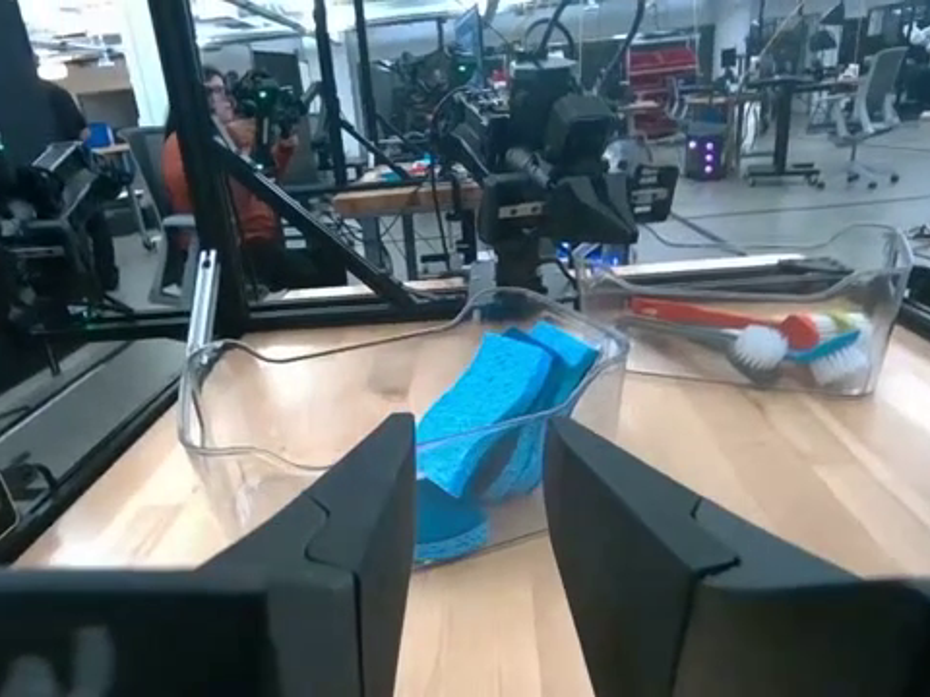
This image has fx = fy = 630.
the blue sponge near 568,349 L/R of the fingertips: right
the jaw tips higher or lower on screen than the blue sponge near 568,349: lower
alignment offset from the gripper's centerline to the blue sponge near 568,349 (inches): right by 2.8 and down by 2.9
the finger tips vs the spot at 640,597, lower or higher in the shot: higher
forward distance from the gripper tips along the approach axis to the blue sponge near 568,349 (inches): 9.6
